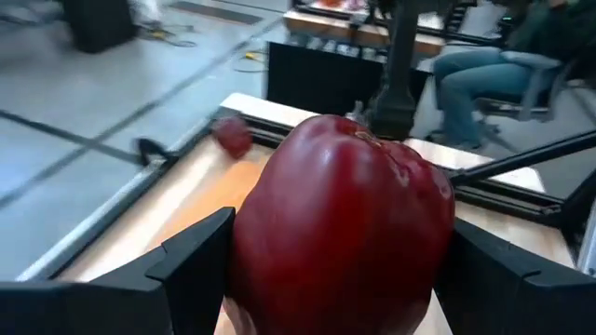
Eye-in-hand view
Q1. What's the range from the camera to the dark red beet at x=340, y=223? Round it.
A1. Looks like 7 cm.

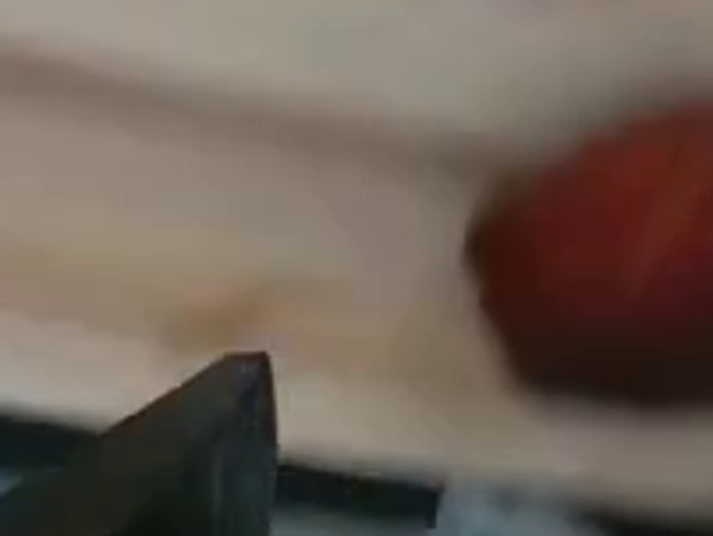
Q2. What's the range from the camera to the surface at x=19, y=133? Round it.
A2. Looks like 26 cm.

